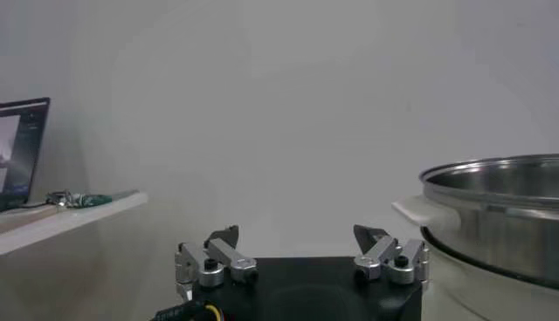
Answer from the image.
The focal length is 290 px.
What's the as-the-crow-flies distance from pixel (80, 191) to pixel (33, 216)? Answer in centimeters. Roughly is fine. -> About 34 cm.
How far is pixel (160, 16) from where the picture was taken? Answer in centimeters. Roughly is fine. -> Depth: 67 cm.
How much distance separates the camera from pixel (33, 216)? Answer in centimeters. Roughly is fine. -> The depth is 44 cm.
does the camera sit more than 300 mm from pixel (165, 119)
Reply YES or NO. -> YES
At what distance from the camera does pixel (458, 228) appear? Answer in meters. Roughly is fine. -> I'd estimate 0.28 m.
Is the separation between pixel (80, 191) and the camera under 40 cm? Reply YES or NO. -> NO
